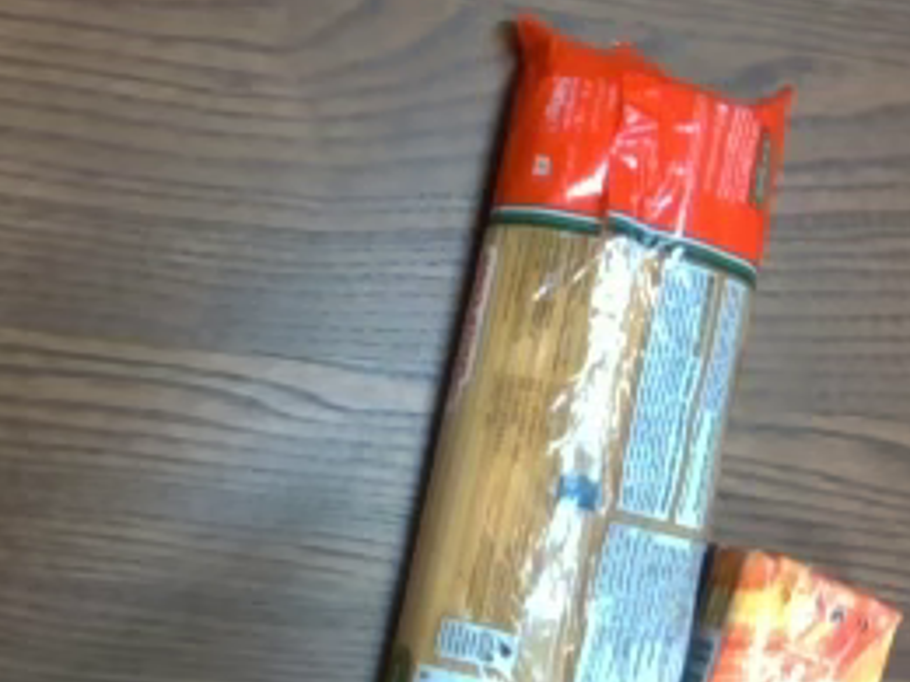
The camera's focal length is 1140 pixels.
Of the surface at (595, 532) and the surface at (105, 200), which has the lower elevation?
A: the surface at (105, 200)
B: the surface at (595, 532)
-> A
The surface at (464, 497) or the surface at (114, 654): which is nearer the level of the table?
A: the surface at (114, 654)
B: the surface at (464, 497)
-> A
